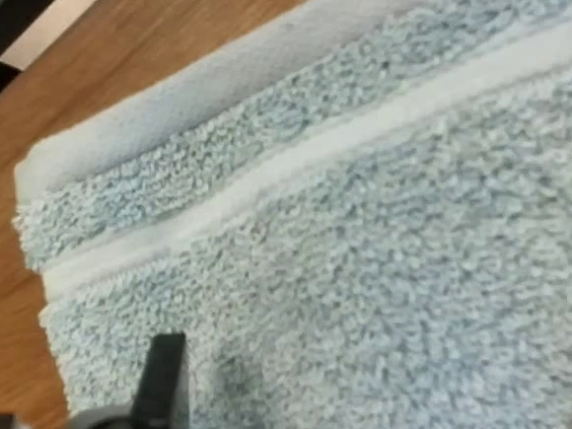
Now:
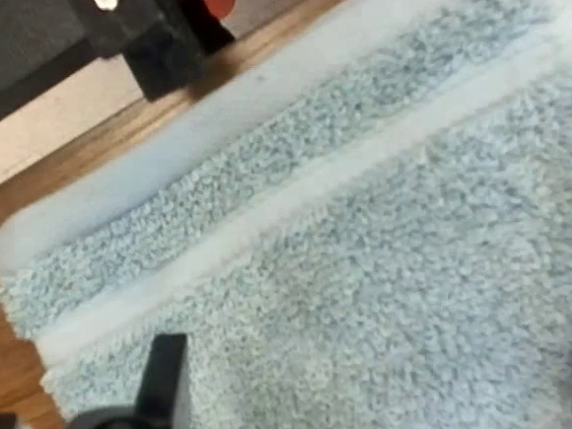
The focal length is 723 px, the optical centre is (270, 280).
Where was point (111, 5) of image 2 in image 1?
out of view
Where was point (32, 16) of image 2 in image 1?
out of view
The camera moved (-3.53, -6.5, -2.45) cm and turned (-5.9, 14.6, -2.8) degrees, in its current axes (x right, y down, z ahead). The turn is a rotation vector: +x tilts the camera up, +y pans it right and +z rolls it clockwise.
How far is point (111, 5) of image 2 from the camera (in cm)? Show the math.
In image 1: out of view, so can't triangulate
Depth by eye ≈ 16.2 cm
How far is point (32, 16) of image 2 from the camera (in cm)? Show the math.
In image 1: out of view, so can't triangulate
Depth by eye ≈ 20.7 cm
